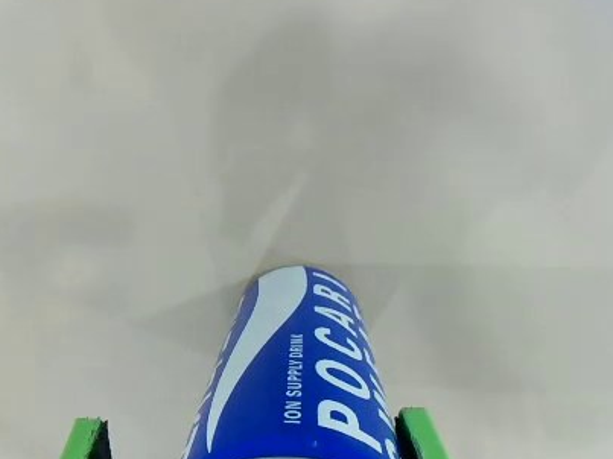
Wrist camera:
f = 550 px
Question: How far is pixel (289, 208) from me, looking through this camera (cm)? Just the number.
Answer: 20.9

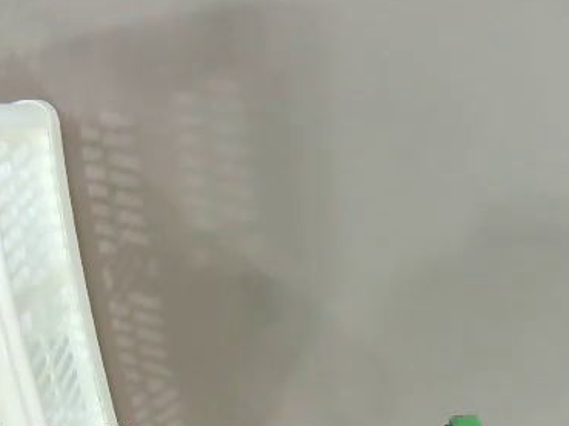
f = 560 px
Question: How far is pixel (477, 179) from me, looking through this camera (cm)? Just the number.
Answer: 30.1

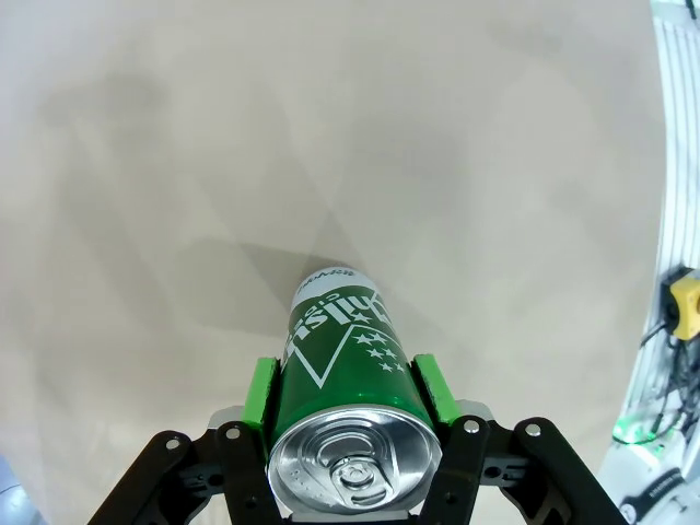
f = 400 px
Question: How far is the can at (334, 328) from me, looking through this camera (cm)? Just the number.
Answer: 14.0

